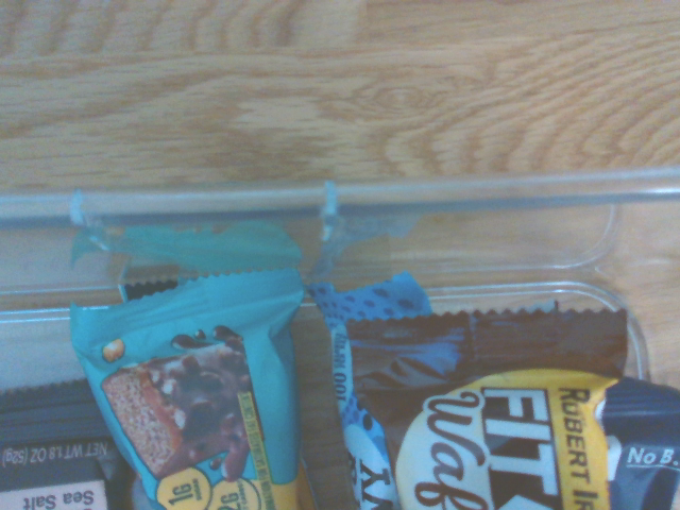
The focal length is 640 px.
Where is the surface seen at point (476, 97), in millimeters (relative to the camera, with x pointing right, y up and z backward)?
(39, 44, -188)

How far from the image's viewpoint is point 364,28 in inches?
7.32

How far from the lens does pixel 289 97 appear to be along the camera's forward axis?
0.182 meters

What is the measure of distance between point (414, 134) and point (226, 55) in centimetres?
5.7

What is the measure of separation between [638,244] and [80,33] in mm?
169

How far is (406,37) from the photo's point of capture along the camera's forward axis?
0.187 m

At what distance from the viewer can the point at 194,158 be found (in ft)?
0.587

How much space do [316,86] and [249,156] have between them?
2.8 cm

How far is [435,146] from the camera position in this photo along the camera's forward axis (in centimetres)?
18.5

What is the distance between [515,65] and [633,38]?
0.124 feet

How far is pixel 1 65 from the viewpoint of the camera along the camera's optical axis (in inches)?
6.90

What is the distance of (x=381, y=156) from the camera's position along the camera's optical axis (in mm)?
184

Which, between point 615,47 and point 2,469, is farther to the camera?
point 615,47

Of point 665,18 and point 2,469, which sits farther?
point 665,18

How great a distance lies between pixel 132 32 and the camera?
17.9 centimetres

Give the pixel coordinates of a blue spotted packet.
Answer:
(367, 436)

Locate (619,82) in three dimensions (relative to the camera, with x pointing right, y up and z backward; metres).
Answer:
(0.083, 0.049, -0.193)
